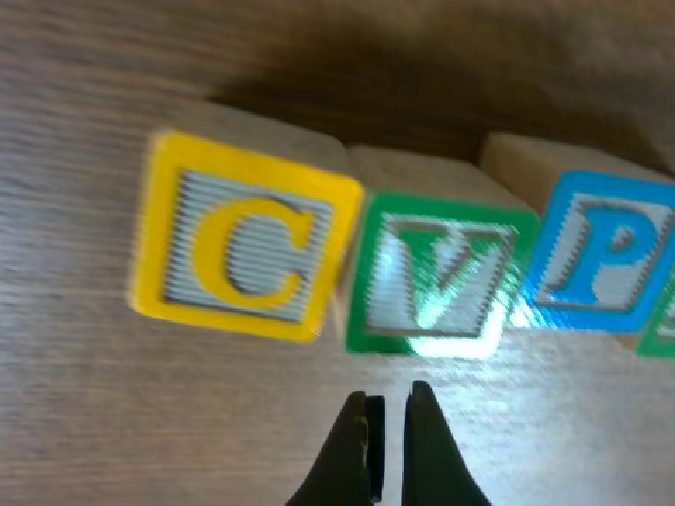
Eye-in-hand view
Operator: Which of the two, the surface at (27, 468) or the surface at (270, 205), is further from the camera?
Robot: The surface at (27, 468).
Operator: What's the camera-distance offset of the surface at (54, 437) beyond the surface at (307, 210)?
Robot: Approximately 50 millimetres.
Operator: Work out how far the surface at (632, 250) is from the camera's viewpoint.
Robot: Approximately 79 millimetres.
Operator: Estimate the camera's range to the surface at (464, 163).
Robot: Approximately 98 millimetres.
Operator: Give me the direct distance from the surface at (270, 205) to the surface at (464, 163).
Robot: Approximately 49 millimetres.
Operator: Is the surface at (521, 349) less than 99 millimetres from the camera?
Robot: No.
